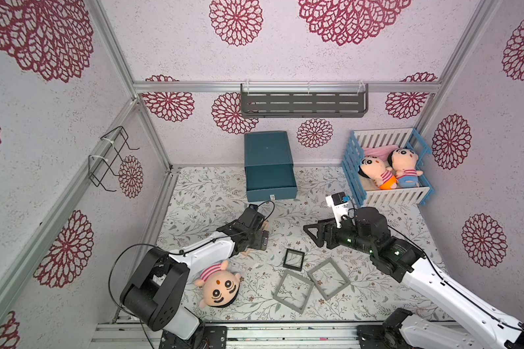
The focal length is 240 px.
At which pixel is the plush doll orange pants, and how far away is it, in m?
(373, 168), 1.049 m
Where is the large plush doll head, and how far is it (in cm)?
(221, 289), 76.7 cm
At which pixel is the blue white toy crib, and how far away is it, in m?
(380, 166), 1.038 m
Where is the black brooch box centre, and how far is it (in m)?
(293, 259), 0.930 m
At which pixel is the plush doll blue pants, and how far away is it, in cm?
(404, 160), 104.5 cm
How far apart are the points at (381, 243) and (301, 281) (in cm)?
40.1
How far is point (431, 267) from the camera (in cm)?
50.1
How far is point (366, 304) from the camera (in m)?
0.827
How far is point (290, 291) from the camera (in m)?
0.850
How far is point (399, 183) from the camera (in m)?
1.045
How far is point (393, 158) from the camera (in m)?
1.051
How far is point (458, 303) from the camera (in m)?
0.451
